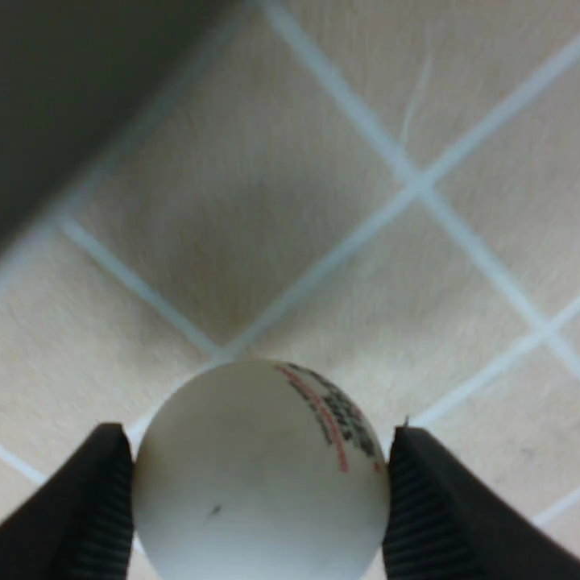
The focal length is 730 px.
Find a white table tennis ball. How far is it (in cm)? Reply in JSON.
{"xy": [261, 498], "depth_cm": 9.6}
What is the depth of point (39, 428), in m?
0.14
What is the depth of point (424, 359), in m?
0.14
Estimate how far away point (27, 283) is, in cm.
12.9
